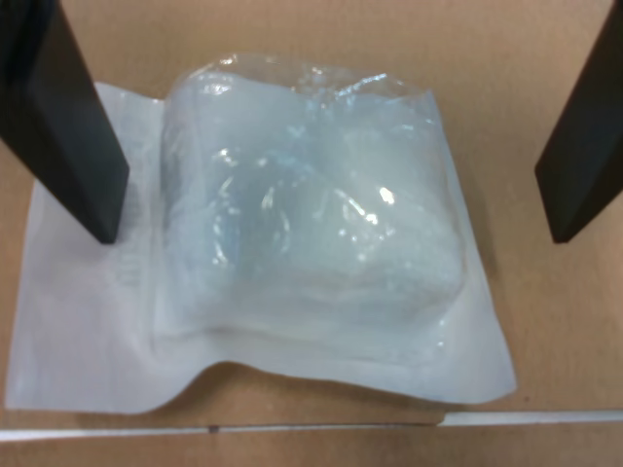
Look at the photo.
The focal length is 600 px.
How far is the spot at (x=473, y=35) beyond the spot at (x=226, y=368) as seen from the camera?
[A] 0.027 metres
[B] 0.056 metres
[B] 0.056 metres
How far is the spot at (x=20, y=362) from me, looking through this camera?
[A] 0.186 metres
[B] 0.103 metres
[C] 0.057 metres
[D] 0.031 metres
[B] 0.103 metres
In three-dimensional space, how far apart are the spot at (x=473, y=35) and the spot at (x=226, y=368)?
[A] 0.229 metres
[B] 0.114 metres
[B] 0.114 metres
